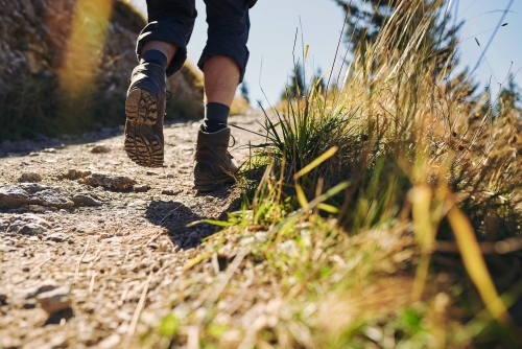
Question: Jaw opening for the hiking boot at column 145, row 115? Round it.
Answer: Maybe 0.1 meters.

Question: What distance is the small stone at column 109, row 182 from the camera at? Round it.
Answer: The small stone at column 109, row 182 sits about 1.8 meters away.

